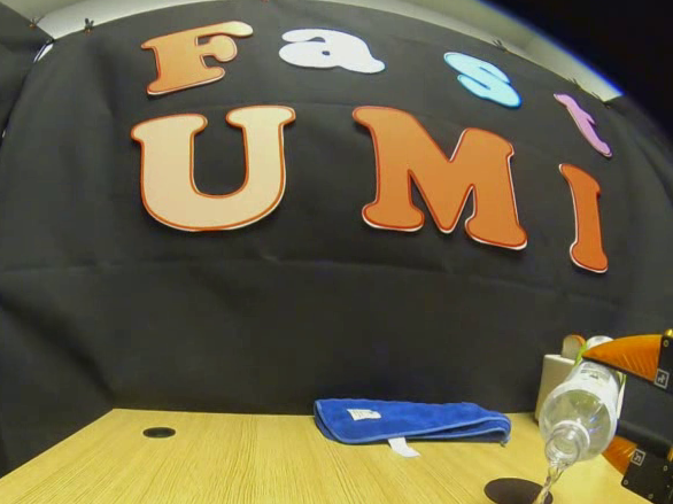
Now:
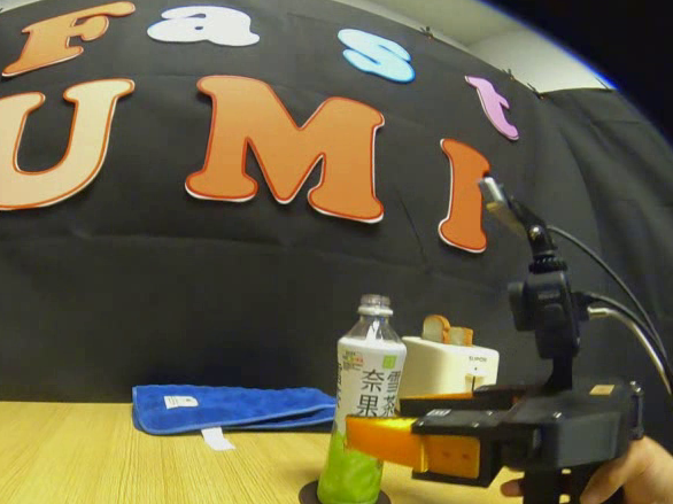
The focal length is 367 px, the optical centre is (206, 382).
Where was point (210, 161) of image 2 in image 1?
[381, 192]
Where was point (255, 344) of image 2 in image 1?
[426, 362]
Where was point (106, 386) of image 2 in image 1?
[282, 399]
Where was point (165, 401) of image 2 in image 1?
[350, 413]
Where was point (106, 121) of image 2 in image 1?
[278, 148]
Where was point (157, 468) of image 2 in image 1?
[366, 473]
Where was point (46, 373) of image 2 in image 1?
[235, 386]
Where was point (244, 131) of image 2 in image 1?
[404, 163]
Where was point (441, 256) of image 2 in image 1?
[573, 278]
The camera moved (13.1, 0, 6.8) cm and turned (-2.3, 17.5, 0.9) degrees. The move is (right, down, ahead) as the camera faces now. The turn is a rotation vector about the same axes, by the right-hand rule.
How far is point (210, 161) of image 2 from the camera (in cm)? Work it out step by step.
In image 1: (381, 192)
Lens distortion: too large to triangulate
Depth by eye ≈ 51.3 cm
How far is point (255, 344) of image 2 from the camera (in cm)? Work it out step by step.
In image 1: (426, 362)
Lens distortion: too large to triangulate
Depth by eye ≈ 64.6 cm
